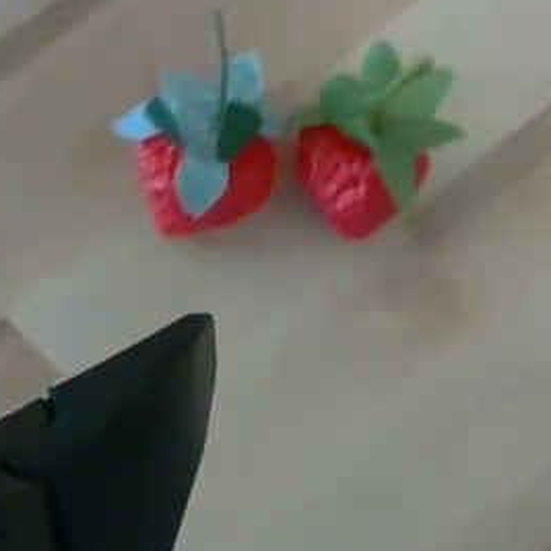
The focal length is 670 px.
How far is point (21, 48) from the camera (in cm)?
15.8
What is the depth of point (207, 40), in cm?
16.6
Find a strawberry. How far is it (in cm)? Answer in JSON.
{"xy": [370, 128], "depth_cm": 15.1}
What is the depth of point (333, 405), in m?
0.192
